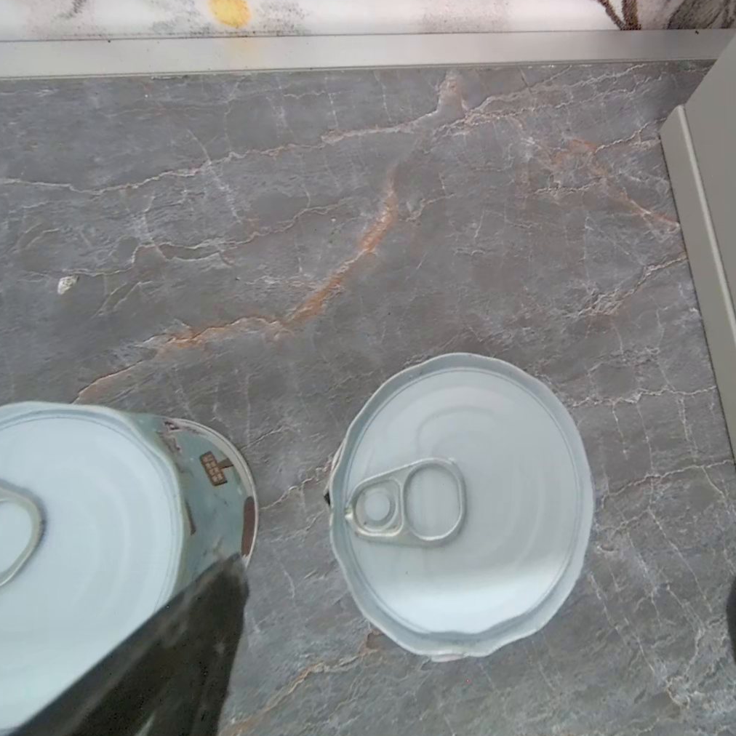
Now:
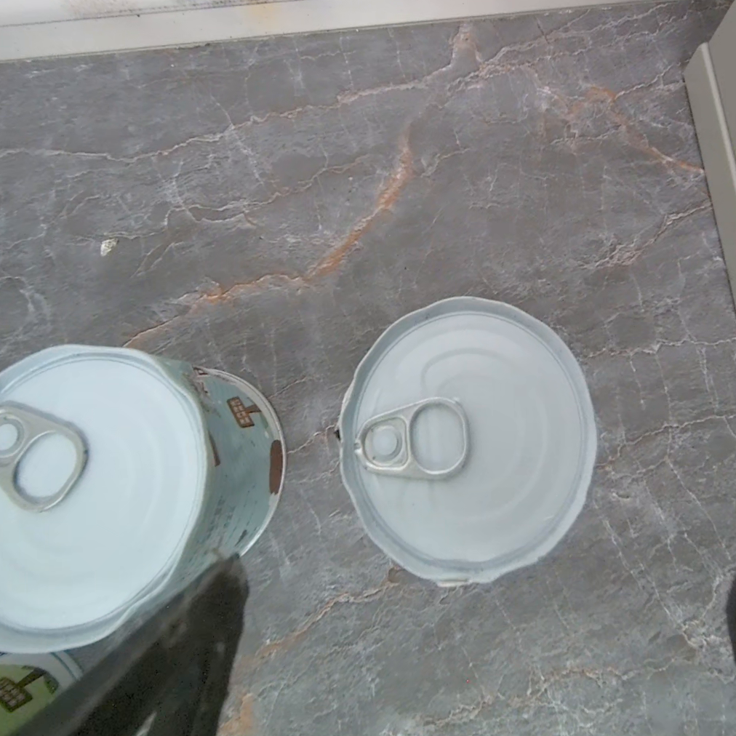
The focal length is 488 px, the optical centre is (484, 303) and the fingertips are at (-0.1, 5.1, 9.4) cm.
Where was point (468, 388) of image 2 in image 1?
[463, 447]
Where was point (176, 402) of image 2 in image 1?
[149, 465]
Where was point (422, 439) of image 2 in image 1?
[417, 503]
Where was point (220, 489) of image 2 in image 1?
[194, 559]
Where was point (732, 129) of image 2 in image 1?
[706, 183]
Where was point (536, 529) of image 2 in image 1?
[533, 595]
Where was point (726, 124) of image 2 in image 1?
[701, 179]
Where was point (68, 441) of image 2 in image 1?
[22, 511]
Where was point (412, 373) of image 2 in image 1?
[406, 432]
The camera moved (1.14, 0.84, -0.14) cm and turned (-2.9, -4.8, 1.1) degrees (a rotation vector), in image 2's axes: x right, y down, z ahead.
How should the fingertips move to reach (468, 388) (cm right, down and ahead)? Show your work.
Same point in image 1: (463, 447)
Lens distortion: small
Without the rotation = (463, 447) rotated by (2.9, 4.8, -1.1) degrees = (506, 421)
Disparity in x = 506 - 468 = 38 px
Pixels from centre = 506 - 484 = 22 px
Depth = (focal length * move right - pixels from centre * move ahead) / disparity = (488 * 1.14 - 22 * (-0.14)) / 38 = (556.32 - (-3.08)) / 38 = 559.4 / 38 = 14.7 cm
Right of the camera ≈ -0.5 cm
Down from the camera ≈ 2.4 cm
From the fingertips = (right, down, depth) - fingertips = (-0.5, 2.4, 14.7) - (-0.1, 5.1, 9.4) = (-0.4, -2.7, 5.3) cm
Between the fingers? no
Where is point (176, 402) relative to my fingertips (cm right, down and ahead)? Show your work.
Same point in image 1: (149, 465)
Lens distortion: small
Without the rotation = (149, 465) rotated by (2.9, 4.8, -1.1) degrees = (213, 436)
Disparity in x = 213 - 176 = 37 px
Pixels from centre = 213 - 484 = -271 px
Depth = (focal length * move right - pixels from centre * move ahead) / disparity = (488 * 1.14 - (-271) * (-0.14)) / 37 = (556.32 - 37.94) / 37 = 518.38 / 37 = 14.0 cm
Right of the camera ≈ -8.9 cm
Down from the camera ≈ 2.7 cm
From the fingertips = (right, down, depth) - fingertips = (-8.9, 2.7, 14.0) - (-0.1, 5.1, 9.4) = (-8.8, -2.4, 4.6) cm
Between the fingers? no
